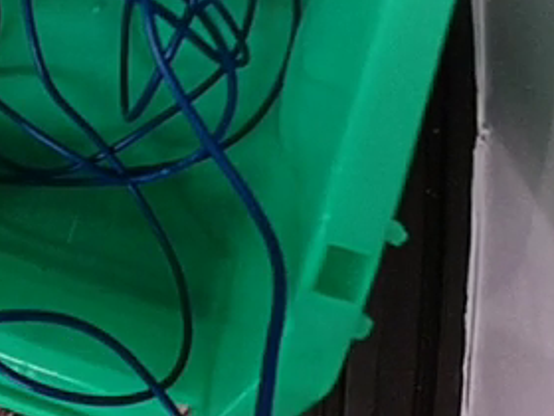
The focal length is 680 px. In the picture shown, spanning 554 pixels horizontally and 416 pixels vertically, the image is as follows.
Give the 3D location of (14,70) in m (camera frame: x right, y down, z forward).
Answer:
(-0.063, -0.033, 0.154)

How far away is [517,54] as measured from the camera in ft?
0.625

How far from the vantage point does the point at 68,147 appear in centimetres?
15.7

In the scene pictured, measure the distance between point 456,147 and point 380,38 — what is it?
0.123m

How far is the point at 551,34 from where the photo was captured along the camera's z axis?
0.171 meters

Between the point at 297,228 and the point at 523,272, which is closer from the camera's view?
the point at 297,228

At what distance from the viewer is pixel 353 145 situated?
0.294 feet

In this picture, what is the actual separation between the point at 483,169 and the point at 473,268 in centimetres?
3.2

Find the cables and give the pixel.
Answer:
[86,16]

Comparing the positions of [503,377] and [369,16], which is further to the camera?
[503,377]

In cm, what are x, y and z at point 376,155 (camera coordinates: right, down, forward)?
(1.3, -0.7, 9.0)

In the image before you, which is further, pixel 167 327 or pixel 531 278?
pixel 531 278

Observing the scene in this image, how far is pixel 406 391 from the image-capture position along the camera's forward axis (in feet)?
0.665

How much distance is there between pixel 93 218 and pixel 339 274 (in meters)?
0.087

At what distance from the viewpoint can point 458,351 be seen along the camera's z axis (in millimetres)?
210

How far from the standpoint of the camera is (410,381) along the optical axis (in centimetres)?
20.3

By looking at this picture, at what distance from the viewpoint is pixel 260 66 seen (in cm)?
16.0

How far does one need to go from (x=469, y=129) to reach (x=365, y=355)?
7.7cm
